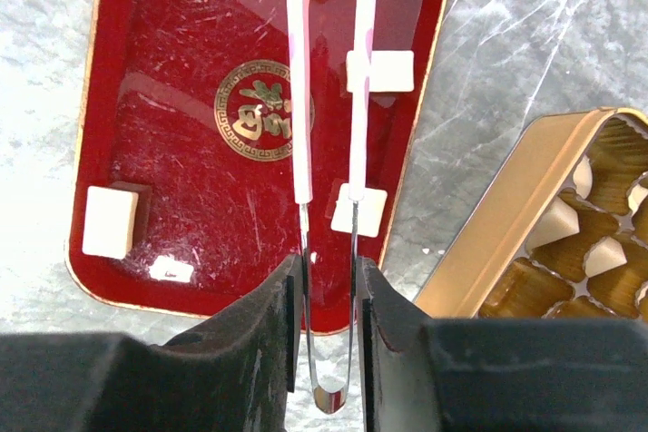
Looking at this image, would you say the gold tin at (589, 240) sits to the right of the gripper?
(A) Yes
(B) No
(A) Yes
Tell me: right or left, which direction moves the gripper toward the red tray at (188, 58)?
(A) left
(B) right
(A) left
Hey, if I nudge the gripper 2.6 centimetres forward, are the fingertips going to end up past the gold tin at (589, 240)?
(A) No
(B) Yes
(A) No
